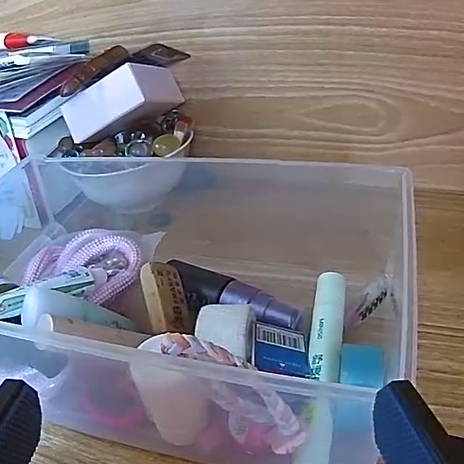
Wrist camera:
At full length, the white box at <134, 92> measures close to 4 inches.
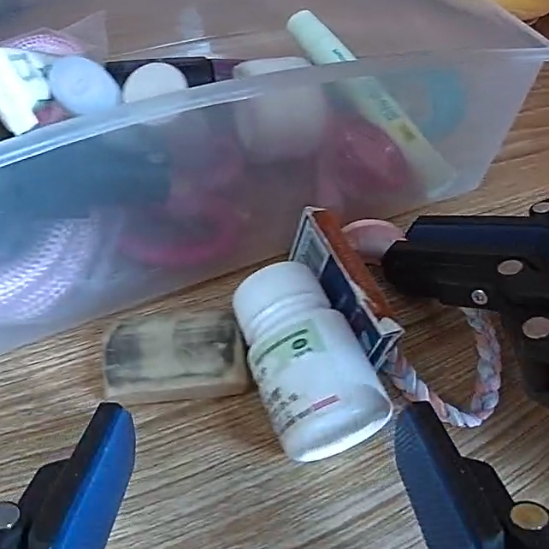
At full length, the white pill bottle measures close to 2 inches.
